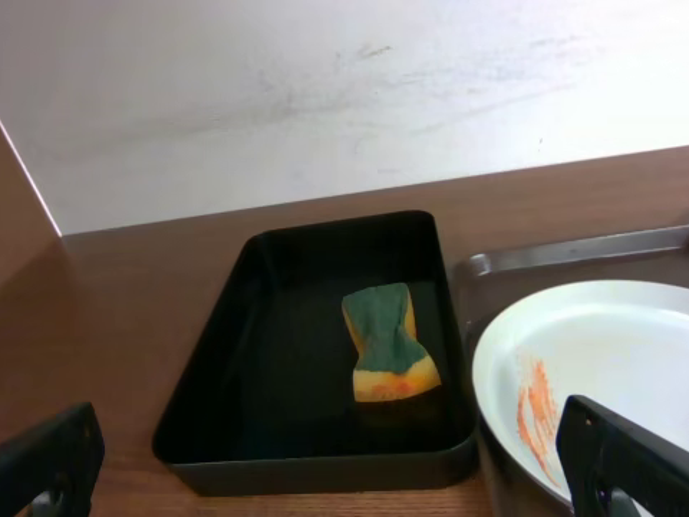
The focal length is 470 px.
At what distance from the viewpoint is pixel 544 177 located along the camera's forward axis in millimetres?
565

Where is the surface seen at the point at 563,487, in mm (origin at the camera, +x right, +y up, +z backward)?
(110, -115, -234)

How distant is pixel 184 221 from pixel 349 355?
1.361 feet

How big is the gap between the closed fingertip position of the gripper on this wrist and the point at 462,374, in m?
0.201

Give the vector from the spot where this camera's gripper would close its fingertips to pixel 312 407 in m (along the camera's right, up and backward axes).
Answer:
(-0.019, -0.069, -0.227)

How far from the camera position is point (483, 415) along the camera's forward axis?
0.265m

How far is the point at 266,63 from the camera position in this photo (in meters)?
0.563

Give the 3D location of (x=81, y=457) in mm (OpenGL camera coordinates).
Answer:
(-50, -38, -87)

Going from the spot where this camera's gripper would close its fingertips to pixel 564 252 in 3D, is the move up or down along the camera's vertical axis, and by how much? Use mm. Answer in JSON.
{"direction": "up", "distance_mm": 40}

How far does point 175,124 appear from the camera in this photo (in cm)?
61.5

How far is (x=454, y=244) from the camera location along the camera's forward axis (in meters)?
0.471

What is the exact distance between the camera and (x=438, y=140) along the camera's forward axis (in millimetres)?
590

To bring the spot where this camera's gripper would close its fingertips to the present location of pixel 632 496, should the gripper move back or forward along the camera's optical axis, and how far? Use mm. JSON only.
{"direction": "back", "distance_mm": 21}

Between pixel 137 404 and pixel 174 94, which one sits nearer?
pixel 137 404

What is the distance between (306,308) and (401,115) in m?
0.289

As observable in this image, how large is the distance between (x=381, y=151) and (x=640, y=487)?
0.561 metres

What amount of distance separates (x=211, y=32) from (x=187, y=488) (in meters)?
0.495

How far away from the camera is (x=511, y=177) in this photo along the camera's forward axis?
1.913 feet

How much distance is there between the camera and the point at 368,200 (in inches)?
23.99

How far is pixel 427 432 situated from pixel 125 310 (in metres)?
0.353

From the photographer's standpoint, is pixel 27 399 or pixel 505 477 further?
pixel 27 399

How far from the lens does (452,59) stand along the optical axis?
1.765 feet

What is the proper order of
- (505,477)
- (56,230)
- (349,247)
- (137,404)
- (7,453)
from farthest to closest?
(56,230), (349,247), (137,404), (505,477), (7,453)

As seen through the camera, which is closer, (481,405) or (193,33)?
(481,405)

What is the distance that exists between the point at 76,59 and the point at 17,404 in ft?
1.420

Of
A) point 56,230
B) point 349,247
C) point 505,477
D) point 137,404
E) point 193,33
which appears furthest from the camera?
point 56,230

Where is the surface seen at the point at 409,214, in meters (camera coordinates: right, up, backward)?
(0.062, 0.042, -0.446)
